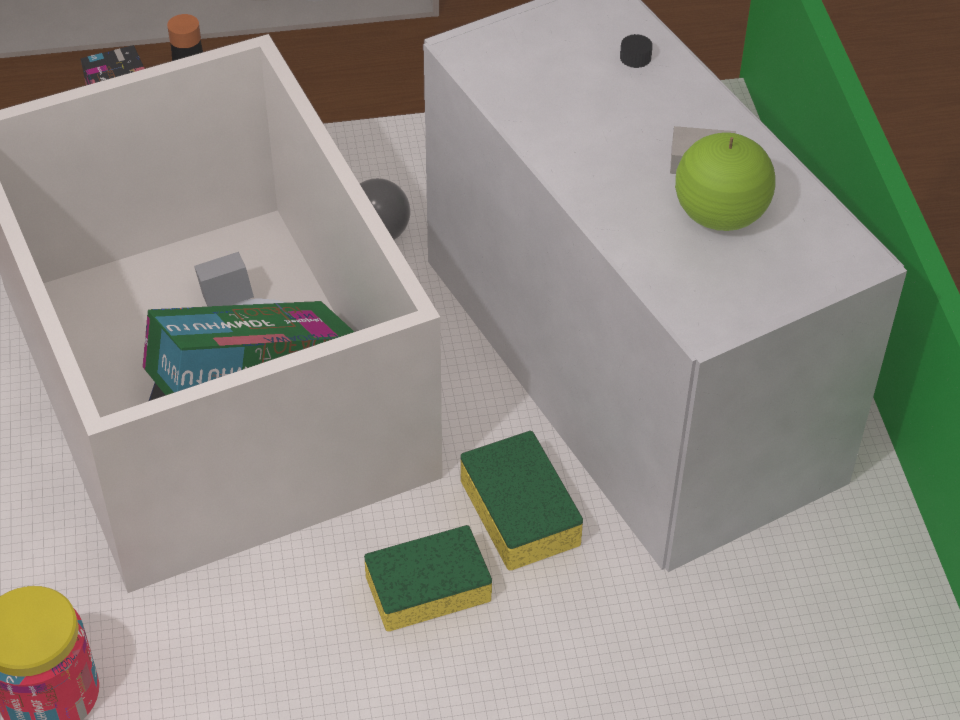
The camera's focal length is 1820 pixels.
(1) What depth does the camera see the cap near (636, 51) at (feet)? A rough figure will do. Number only.
Solution: 5
(2) farther from camera: the spot at (124, 455) or the block near (224, 280)?
Solution: block near (224, 280)
(3) What is the direct line distance between the spot at (35, 255) and the sponge near (428, 578) (feet)? A rough figure will do. Number only.
Solution: 2
(4) What's the z-distance of the sponge near (428, 578) from the camera (feet)? A rough figure will do. Number only.
Solution: 5
(5) What's the as-the-crow-flies distance from the spot at (59, 37) to the spot at (124, 455) (feet)? A rough figure will do. Number only.
Solution: 7
(6) Measure how far the block near (224, 280) and the spot at (727, 581) are from each other. In feet, please. A rough figure will do. Number only.
Solution: 2
(7) between the spot at (35, 255) and the spot at (875, 674) which is further from camera
Solution: spot at (35, 255)
(8) I'd like the distance from the camera to the spot at (59, 37). In feet, please. A rough figure will do. Number only.
Solution: 11
